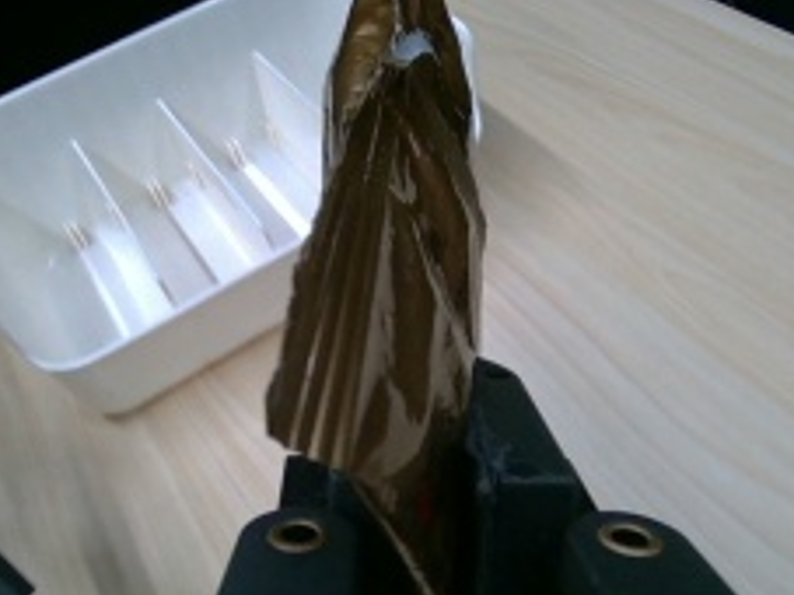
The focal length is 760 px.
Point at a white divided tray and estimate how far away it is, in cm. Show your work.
Pixel: (124, 187)
Endpoints: (123, 39), (260, 331)
Size in pixels = √((260 − 123)² + (331 − 39)²) = 323 px
True size ≈ 16.0 cm
Distance = focal length × true size / size in pixels = 760 × 16.0 / 323 = 37.6 cm
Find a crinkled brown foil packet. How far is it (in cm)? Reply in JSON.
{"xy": [355, 344], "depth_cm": 7.0}
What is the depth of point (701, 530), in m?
0.271
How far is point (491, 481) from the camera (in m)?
0.076
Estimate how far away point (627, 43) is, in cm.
45.1
